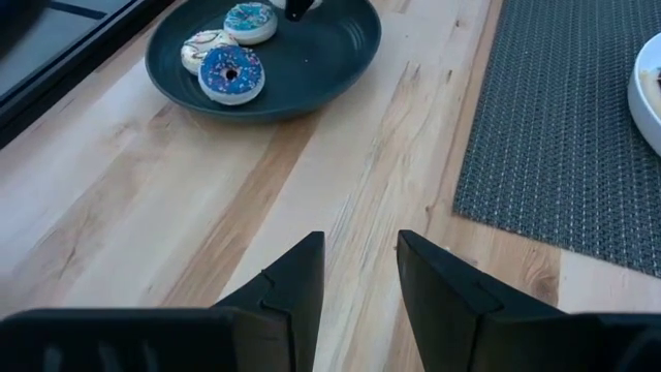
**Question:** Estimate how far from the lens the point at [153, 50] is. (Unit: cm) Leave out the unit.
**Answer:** 27.2

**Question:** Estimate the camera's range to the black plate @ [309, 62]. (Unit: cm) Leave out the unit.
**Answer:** 28.7

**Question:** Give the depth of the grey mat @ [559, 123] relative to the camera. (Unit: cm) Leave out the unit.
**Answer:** 24.1

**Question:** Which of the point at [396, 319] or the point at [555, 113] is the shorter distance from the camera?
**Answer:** point at [396, 319]

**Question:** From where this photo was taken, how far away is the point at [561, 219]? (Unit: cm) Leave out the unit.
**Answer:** 20.0

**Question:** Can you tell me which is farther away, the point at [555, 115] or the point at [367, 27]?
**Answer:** point at [367, 27]

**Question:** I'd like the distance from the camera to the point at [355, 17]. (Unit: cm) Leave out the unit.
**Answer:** 29.7

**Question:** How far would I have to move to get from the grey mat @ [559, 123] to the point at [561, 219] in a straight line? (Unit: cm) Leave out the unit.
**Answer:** 8.3

